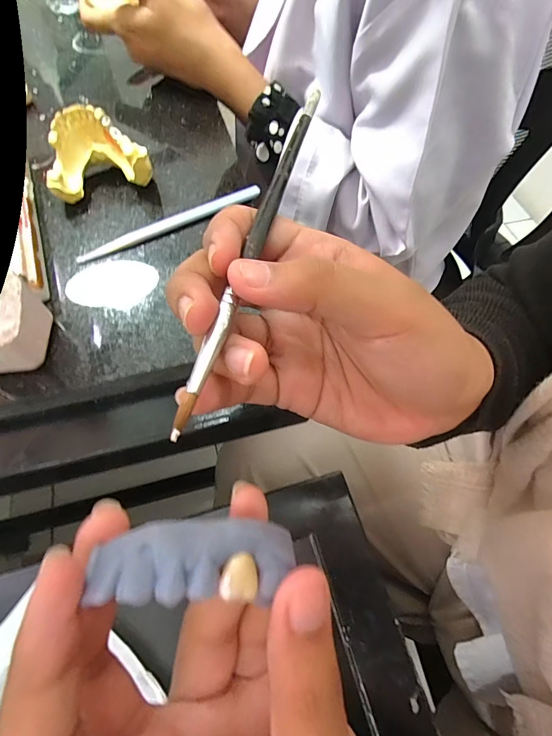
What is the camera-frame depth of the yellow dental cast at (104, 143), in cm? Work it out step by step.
Edges: (46, 172), (153, 172)
Real span across the line of sight ≈ 7.8 cm
Apparent span = 153 − 46 = 107 px
Focal length ≈ 370 px
Distance = focal length × real span ÷ apparent span = 370 × 7.8 ÷ 107 = 27.0 cm
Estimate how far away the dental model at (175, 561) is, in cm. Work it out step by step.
Edges: (87, 565), (296, 558)
Real span across the line of sight ≈ 5.0 cm
Apparent span = √((296 − 87)² + (565 − 558)²) = 209 px
Distance = focal length × real span ÷ apparent span = 370 × 5.0 ÷ 209 = 8.9 cm
